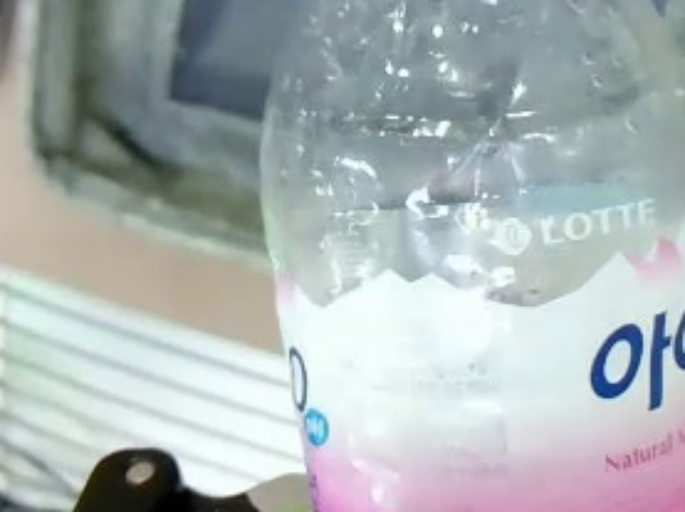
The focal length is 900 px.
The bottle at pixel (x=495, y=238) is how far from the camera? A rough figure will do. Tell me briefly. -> 97 mm, roughly.
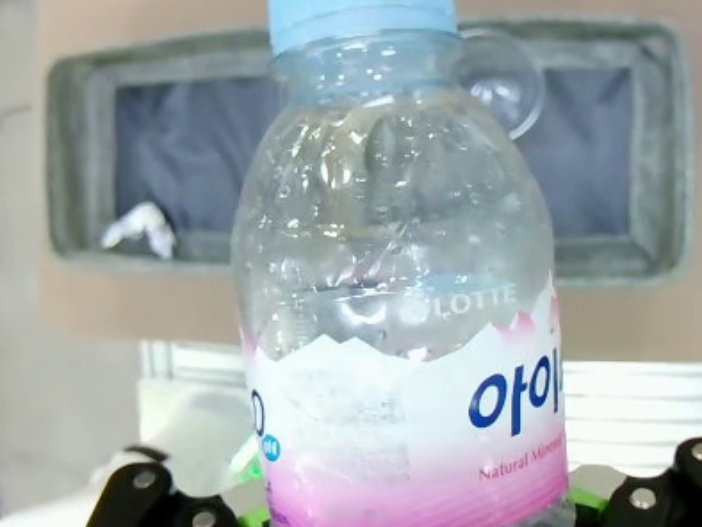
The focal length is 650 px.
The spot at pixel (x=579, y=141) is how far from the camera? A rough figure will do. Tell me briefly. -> 568 mm, roughly.
